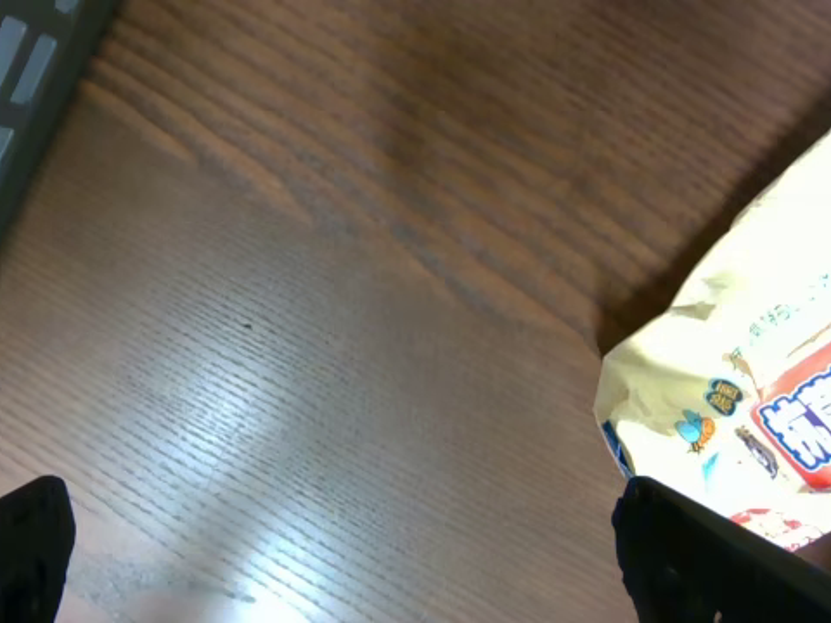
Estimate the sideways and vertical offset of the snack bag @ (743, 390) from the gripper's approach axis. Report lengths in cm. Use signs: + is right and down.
16.0, 5.2
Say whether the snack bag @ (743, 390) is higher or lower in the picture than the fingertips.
higher
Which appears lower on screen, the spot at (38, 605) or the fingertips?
the spot at (38, 605)
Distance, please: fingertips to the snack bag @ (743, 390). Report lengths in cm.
20.3
